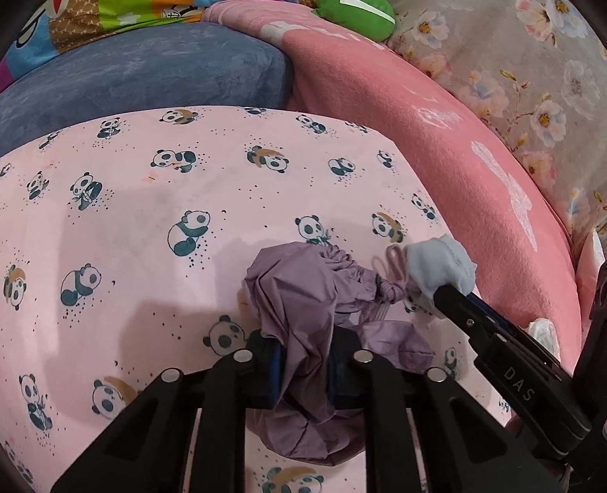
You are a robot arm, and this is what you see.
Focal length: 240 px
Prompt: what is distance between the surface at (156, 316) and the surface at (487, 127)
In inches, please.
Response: 39.4 inches

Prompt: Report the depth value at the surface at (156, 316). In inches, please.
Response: 4.0 inches

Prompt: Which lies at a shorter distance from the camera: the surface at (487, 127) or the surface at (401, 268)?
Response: the surface at (401, 268)

